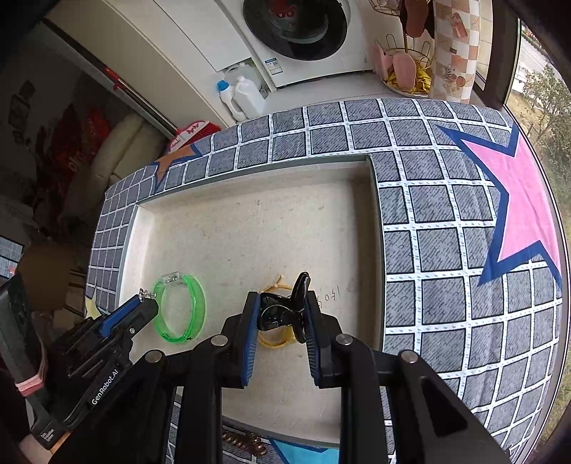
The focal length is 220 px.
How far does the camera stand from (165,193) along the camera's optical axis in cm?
23.3

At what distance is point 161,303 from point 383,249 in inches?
9.19

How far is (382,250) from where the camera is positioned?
0.411 ft

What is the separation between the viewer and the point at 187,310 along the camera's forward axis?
0.207 m

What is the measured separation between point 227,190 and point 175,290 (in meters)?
0.123

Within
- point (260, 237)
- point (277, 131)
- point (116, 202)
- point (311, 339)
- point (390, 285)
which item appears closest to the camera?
point (311, 339)

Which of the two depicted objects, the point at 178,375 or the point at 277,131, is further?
the point at 277,131

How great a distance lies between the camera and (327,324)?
3.38 inches

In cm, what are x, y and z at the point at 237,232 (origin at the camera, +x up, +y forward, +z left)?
(1.1, 20.9, 4.0)

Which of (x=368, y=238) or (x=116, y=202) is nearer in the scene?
(x=368, y=238)

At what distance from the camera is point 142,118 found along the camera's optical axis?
0.921 meters

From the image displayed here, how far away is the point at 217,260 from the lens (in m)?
0.209

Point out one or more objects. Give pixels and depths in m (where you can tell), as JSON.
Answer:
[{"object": "shallow beige tray", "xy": [250, 221], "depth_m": 0.208}, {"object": "black hair clip", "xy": [286, 311], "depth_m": 0.116}, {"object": "gold bracelet", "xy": [275, 341]}, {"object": "green bangle", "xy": [198, 307]}]

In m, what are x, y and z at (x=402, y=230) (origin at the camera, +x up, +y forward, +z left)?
(0.011, 0.154, -0.098)

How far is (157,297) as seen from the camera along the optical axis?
8.56 inches

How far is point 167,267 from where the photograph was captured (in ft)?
0.782

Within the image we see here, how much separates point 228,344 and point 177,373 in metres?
0.023

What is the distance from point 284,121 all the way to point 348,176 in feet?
0.374
